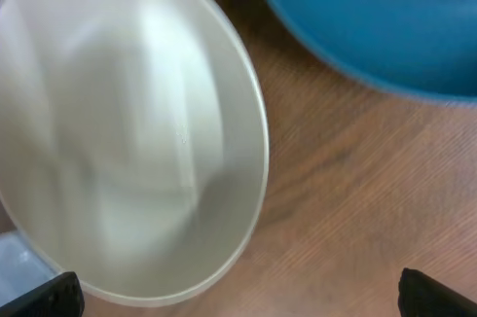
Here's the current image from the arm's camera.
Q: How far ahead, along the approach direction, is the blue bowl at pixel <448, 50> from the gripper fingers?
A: 9.4 centimetres from the fingertips.
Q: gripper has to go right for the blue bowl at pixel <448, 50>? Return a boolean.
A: True
